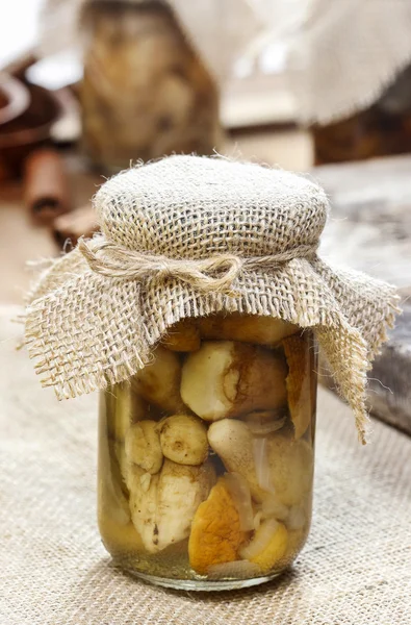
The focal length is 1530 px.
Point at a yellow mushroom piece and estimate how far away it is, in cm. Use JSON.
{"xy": [232, 380], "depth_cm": 58.8}
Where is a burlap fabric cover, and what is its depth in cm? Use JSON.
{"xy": [201, 275], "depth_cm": 56.7}
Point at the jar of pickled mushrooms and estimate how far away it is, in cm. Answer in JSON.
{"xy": [204, 363], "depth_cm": 58.7}
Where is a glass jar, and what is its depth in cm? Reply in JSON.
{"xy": [210, 455], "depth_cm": 59.1}
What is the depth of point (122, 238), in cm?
58.8
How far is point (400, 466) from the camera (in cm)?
73.7
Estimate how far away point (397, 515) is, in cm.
68.8
